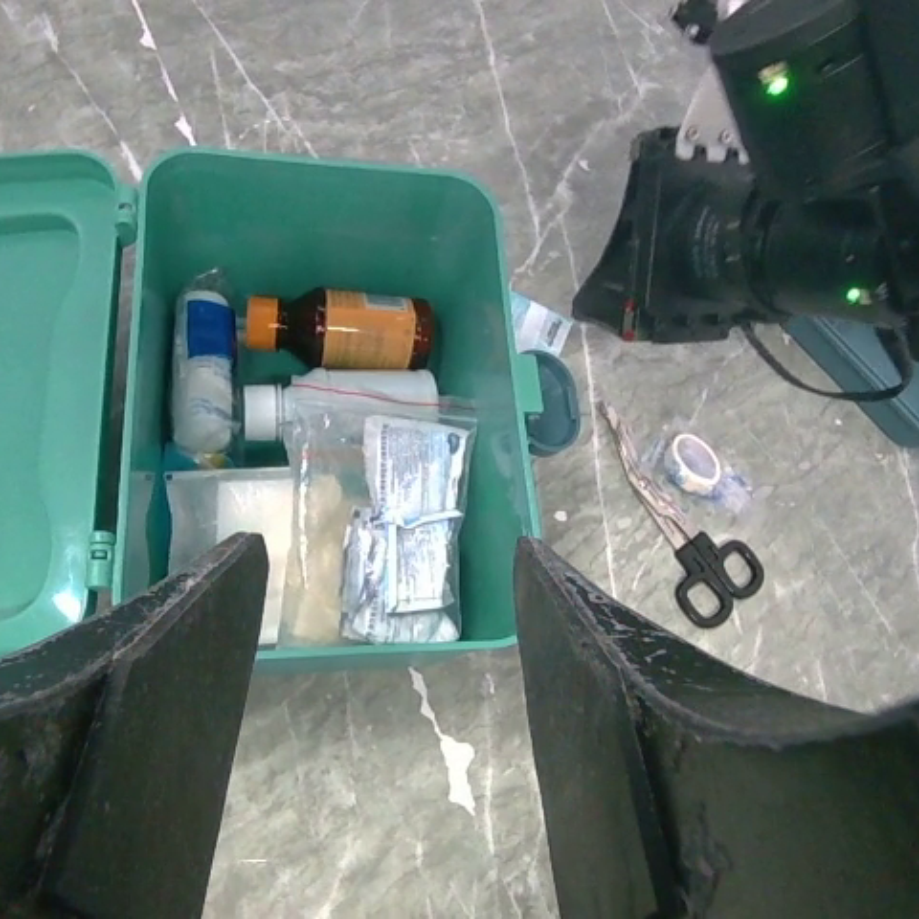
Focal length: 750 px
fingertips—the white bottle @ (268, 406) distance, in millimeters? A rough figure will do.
246 mm

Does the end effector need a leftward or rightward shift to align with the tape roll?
Right

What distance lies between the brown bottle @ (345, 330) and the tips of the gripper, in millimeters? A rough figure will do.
265 mm

